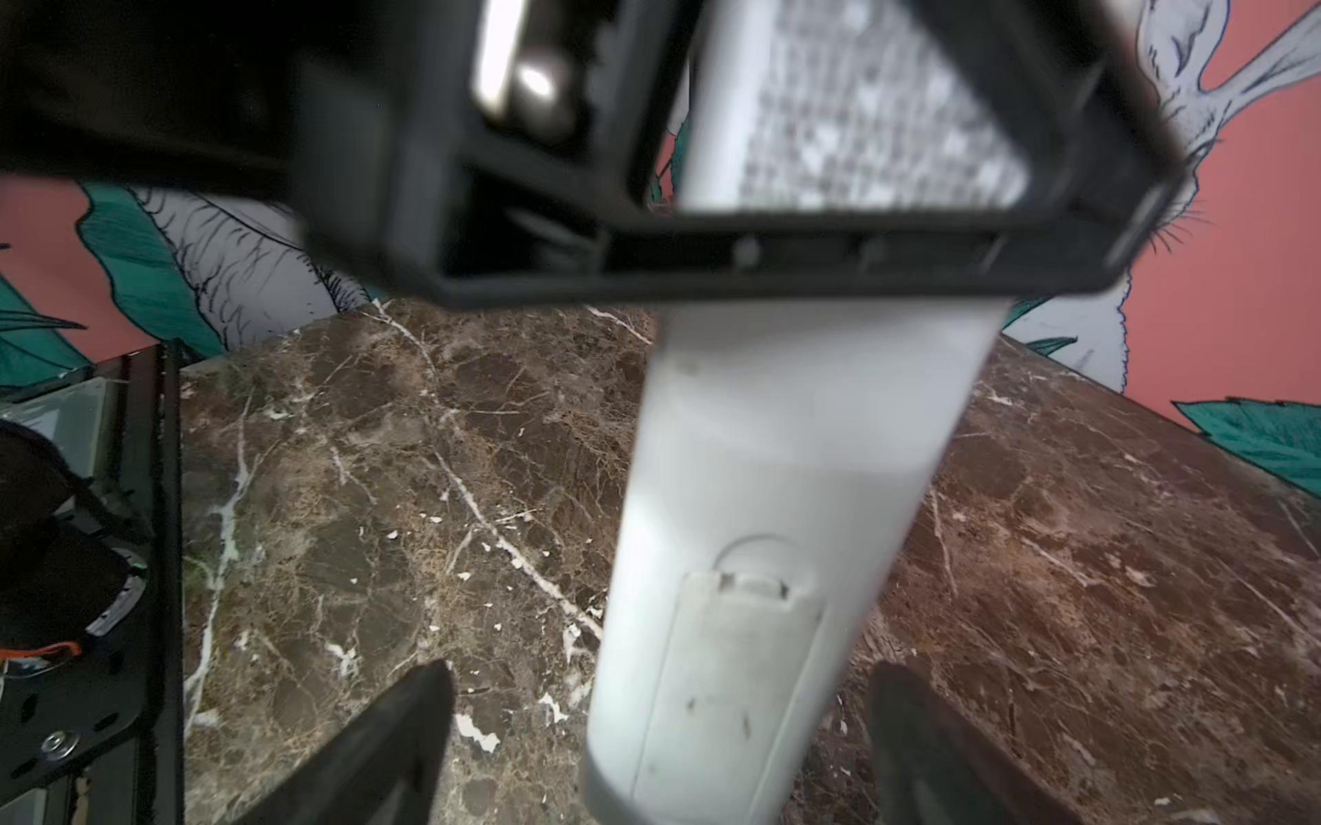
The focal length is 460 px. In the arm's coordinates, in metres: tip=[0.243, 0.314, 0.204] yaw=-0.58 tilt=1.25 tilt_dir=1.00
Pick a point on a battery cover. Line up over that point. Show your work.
Battery cover: at (721, 679)
Where the gripper would land: (650, 691)
Error right in the image ≈ 0.014 m
Error up in the image ≈ -0.001 m
Image right, in the arm's axes = (cos(yaw), sin(yaw)) = (cos(-0.58), sin(-0.58)) = (0.836, -0.548)
Image up, in the arm's axes = (-sin(yaw), cos(yaw)) = (0.548, 0.836)
Move = error right × image right + error up × image up = 0.014 × (0.836, -0.548) + (-0.001) × (0.548, 0.836) = (0.011, -0.009) m
New position = tip + move = (0.243, 0.314) + (0.011, -0.009) = (0.254, 0.305) m
Distance to move = √(0.011² + (-0.009)²) = 0.014 m
Already lined up (within 0.02 m)? 0.014 < 0.02, so yes
